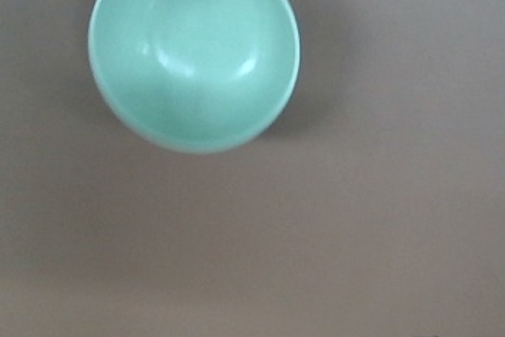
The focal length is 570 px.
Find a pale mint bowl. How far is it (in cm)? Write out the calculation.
Pixel: (195, 52)
Edges: (88, 45), (298, 45)
Size in pixels = 298 - 88 = 210 px
Actual size ≈ 13.6 cm
Distance = focal length × actual size / size in pixels = 570 × 13.6 / 210 = 36.9 cm
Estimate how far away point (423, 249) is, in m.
0.460
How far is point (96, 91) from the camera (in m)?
0.433
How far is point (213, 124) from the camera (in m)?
0.396
